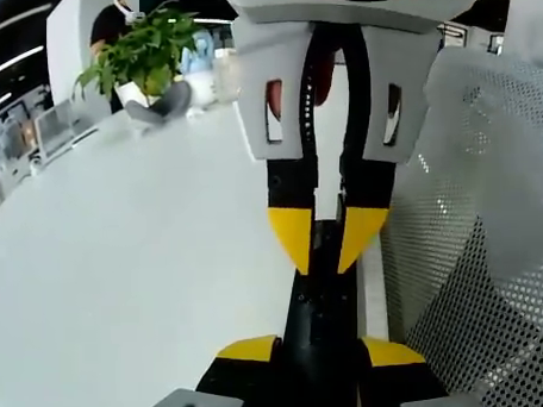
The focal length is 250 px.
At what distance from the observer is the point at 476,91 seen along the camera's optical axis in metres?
0.145

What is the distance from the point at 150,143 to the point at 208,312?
408 millimetres

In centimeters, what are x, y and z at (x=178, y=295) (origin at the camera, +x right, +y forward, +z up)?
(-6.9, 16.3, -6.3)

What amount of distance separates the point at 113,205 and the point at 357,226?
299 mm

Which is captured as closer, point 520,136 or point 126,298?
point 520,136

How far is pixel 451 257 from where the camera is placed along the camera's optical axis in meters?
0.145

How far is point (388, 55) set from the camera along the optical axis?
0.261 feet

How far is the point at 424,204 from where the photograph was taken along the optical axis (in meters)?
0.190

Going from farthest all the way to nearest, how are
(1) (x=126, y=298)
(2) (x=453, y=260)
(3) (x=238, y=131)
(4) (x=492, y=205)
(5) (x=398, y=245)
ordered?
(3) (x=238, y=131) > (5) (x=398, y=245) > (1) (x=126, y=298) > (2) (x=453, y=260) > (4) (x=492, y=205)

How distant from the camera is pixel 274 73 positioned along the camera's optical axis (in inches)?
3.59

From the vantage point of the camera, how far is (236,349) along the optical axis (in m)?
0.089

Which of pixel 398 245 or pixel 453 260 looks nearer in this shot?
pixel 453 260

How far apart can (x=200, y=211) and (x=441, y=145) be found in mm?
236

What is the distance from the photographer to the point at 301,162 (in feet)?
0.348

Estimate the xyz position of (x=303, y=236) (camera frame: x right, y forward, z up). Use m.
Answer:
(0.015, 0.123, -0.016)

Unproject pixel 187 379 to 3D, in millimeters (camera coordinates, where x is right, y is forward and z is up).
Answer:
(-54, 114, -97)

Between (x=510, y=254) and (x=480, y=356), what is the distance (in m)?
0.068

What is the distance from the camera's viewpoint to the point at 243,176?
28.4 centimetres

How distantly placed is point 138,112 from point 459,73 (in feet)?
1.882

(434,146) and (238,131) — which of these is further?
(238,131)

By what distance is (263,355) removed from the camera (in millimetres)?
85

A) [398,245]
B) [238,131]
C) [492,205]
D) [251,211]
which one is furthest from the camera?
[238,131]

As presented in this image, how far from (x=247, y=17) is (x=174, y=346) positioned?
17.2cm
